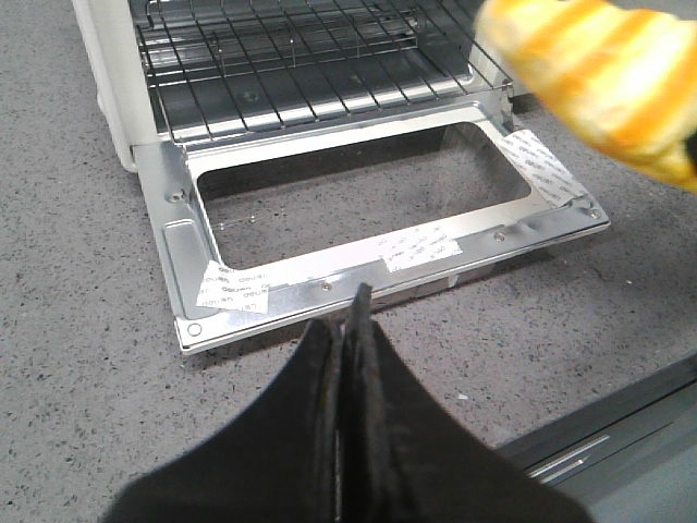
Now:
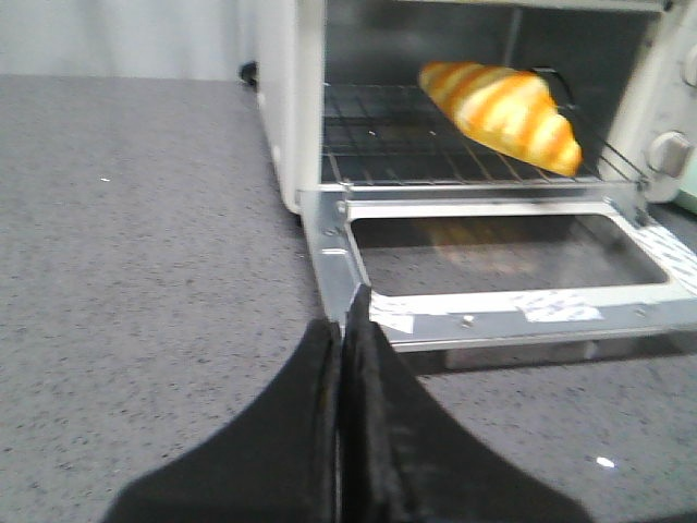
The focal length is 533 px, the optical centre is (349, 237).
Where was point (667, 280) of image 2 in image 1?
[527, 191]
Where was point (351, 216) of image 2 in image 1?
[196, 171]
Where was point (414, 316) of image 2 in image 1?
[271, 291]
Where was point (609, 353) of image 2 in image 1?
[472, 277]
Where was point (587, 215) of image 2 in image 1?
[456, 123]
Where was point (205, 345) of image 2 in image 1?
[46, 355]
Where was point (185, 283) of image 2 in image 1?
[15, 280]
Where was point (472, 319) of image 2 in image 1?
[332, 281]
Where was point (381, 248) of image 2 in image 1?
[244, 194]
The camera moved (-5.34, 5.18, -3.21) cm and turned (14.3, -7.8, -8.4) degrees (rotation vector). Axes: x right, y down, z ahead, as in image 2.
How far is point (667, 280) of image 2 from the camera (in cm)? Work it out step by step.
In image 1: (527, 191)
Lens distortion: small
Without the rotation = (527, 191) rotated by (-14.3, 7.8, 8.4) degrees = (611, 360)
Parallax in y = 360 - 280 = 80 px
Pixels from centre = 360 - 237 = 123 px
Depth = (focal length * move down - pixels from centre * move ahead) / parallax = (533 * 5.18 - 123 * (-3.21)) / 80 = (2760.94 - (-394.83)) / 80 = 3155.77 / 80 = 39.4 cm
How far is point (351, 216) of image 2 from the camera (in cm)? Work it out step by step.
In image 1: (196, 171)
Lens distortion: small
Without the rotation = (196, 171) rotated by (-14.3, 7.8, 8.4) degrees = (274, 289)
Parallax in x = 274 - 351 = -77 px
Pixels from centre = 274 - 349 = -75 px
Depth = (focal length * move right - pixels from centre * move ahead) / parallax = (533 * (-5.34) - (-75) * (-3.21)) / (-77) = (-2846.22 - 240.75) / (-77) = -3086.97 / (-77) = 40.1 cm
